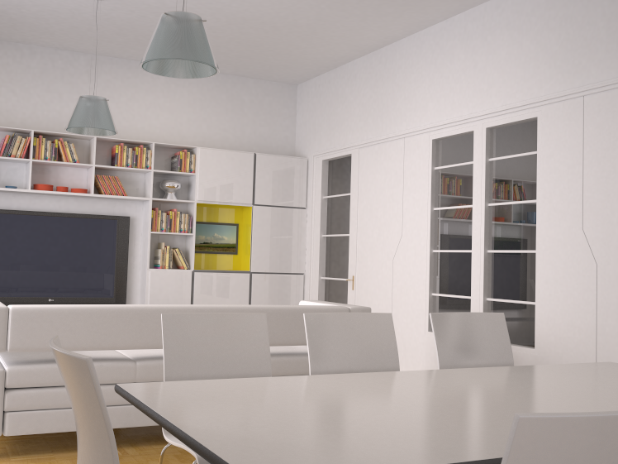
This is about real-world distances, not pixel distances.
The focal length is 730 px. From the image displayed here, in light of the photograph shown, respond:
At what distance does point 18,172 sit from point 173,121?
1931mm

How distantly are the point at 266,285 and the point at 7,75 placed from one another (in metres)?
3.85

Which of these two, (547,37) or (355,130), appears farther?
(355,130)

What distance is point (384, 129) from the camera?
7.84 meters

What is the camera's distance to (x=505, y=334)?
12.5 feet

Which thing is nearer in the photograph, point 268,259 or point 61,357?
point 61,357

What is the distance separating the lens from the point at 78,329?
14.1 ft

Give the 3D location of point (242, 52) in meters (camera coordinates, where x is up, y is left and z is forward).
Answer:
(2.04, 0.76, 8.26)

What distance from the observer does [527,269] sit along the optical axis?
5988mm

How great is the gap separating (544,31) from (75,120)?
3.98 metres

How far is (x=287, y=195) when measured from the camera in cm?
920

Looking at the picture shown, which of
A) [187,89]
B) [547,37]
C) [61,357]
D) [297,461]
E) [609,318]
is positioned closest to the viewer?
[297,461]

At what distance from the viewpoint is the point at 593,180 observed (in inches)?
212

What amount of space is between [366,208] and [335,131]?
1.22 metres

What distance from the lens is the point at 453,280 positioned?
6.80 m

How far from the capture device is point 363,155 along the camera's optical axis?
819cm

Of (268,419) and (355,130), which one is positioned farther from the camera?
(355,130)

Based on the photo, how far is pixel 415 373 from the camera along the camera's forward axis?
299 centimetres

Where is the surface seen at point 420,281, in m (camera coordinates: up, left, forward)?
(-0.48, -1.08, 7.17)

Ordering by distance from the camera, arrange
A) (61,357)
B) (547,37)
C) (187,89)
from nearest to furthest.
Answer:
1. (61,357)
2. (547,37)
3. (187,89)

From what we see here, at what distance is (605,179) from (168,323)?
3617 millimetres

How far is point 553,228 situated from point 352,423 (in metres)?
4.12

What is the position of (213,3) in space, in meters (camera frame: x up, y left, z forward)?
(2.10, 0.88, 6.69)
